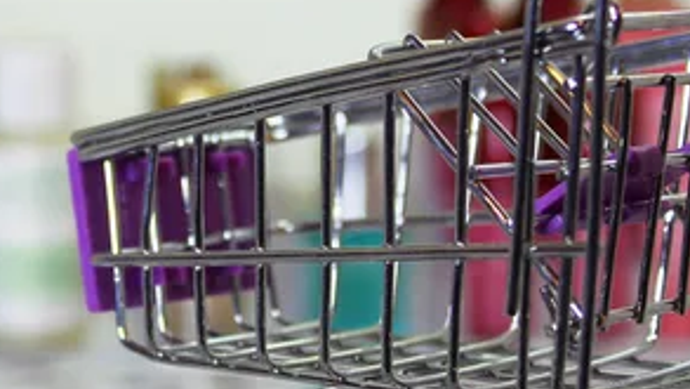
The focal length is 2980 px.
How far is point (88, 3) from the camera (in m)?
1.059
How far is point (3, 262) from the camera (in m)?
0.930
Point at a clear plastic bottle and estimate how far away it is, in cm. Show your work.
Location: (27, 203)
Opposite edges: (24, 43), (29, 347)
Apparent size = √((29 - 24)² + (347 - 43)²) = 304 px
Physical size ≈ 9.4 cm
Distance from the camera = focal length × physical size / apparent size = 2980 × 9.4 / 304 = 92.1 cm
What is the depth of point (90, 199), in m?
0.692
